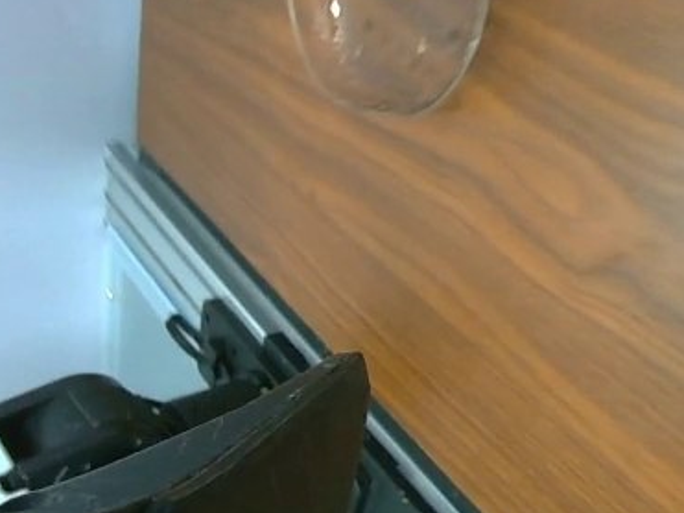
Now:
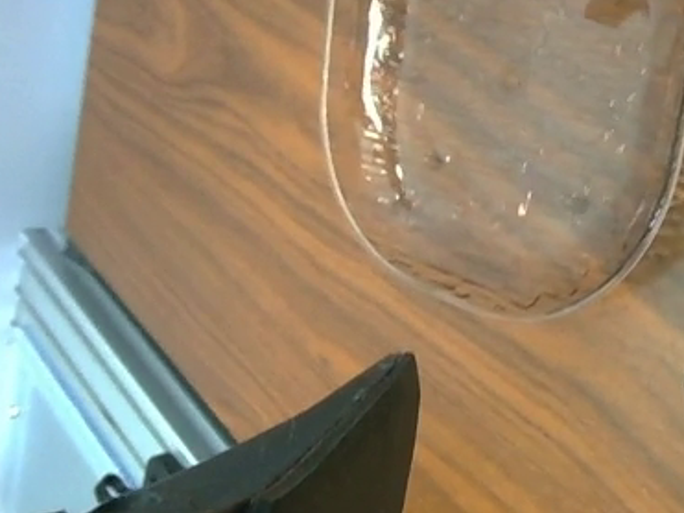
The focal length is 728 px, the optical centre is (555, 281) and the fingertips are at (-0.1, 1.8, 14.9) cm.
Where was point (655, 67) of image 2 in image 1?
out of view
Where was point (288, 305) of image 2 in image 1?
[287, 157]
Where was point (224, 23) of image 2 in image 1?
out of view
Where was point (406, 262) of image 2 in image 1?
[348, 97]
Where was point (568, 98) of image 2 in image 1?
out of view
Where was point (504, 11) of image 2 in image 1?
out of view
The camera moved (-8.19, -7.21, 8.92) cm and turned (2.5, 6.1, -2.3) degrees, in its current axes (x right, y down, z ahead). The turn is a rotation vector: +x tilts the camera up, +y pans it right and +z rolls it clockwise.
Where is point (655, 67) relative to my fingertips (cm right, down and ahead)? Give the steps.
In image 1: out of view, so can't triangulate
Depth by eye ≈ 20.5 cm
Right of the camera = (x - centre x) × depth / focal length = (655 - 555) × 20.5 / 728 = 2.8 cm
Down from the camera = (y - centre y) × depth / focal length = (67 - 281) × 20.5 / 728 = -6.0 cm
Offset = (right, down, depth) - fingertips = (2.8, -6.0, 20.5) - (-0.1, 1.8, 14.9) = (2.9, -7.8, 5.6) cm
Between the fingers? no
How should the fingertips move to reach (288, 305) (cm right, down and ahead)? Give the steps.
In image 1: (287, 157)
Lens distortion: small
Without the rotation = (287, 157) rotated by (-2.5, -6.1, 2.3) degrees = (202, 172)
Parallax in y = 172 - 305 = -133 px
Pixels from centre = 172 - 281 = -109 px
Depth = (focal length × move down - pixels from centre × move ahead) / parallax = (728 × (-7.21) - (-109) × 8.92) / (-133) = (-5248.88 - (-972.28)) / (-133) = -4276.6 / (-133) = 32.2 cm
Right of the camera = (x - centre x) × depth / focal length = (288 - 555) × 32.2 / 728 = -11.8 cm
Down from the camera = (y - centre y) × depth / focal length = (305 - 281) × 32.2 / 728 = 1.1 cm
Offset = (right, down, depth) - fingertips = (-11.8, 1.1, 32.2) - (-0.1, 1.8, 14.9) = (-11.7, -0.7, 17.3) cm
Between the fingers? no
